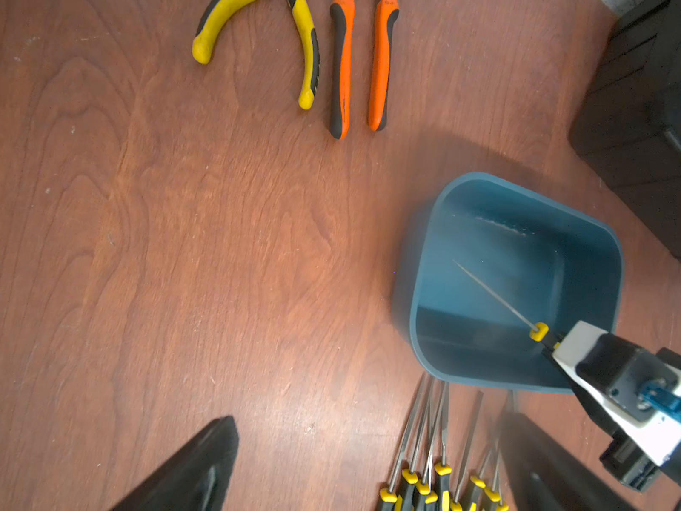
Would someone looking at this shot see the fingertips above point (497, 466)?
yes
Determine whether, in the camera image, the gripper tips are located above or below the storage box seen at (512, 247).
below
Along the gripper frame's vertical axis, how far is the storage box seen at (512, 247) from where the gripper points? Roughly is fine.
2 in down
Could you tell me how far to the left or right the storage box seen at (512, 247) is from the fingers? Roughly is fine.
6 in to the right
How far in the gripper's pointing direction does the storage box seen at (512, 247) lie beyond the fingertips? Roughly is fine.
around 10 in
